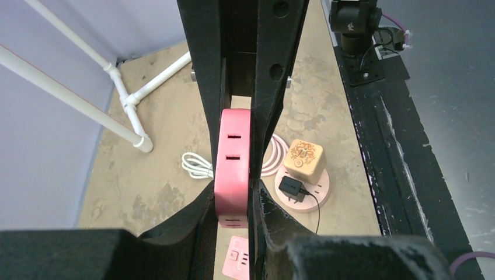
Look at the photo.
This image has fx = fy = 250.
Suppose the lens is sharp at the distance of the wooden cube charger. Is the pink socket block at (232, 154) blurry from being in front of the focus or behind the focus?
in front of the focus
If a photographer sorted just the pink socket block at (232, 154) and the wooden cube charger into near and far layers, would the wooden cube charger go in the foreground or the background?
the background
